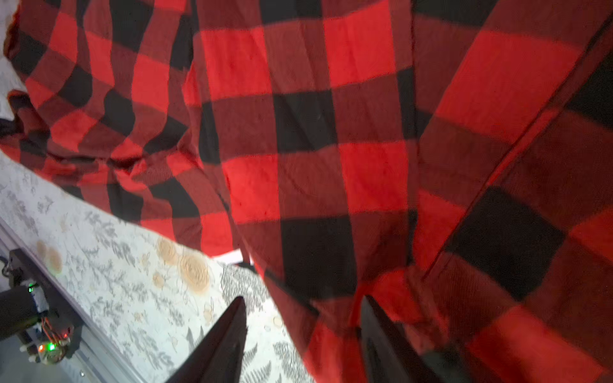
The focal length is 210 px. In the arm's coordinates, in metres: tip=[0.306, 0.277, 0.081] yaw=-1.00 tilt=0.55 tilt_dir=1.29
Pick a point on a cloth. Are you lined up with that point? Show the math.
Cloth: pixel (382, 142)
Spot straight below the gripper: (334, 256)
Gap right in the picture ≈ 0.030 m
Gap up in the picture ≈ 0.073 m
Picture right, in the arm's axes = (cos(yaw), sin(yaw)) = (cos(-1.00), sin(-1.00)) = (0.540, -0.841)
Picture up, in the arm's axes = (-sin(yaw), cos(yaw)) = (0.841, 0.540)
Move = gap right × picture right + gap up × picture up = 0.030 × (0.540, -0.841) + 0.073 × (0.841, 0.540) = (0.078, 0.014) m
Goal = tip + move = (0.306, 0.277) + (0.078, 0.014) = (0.384, 0.291) m
Distance to move = √(0.078² + 0.014²) = 0.079 m
Lined up (within 0.02 m)? 0.079 ≥ 0.02, so no
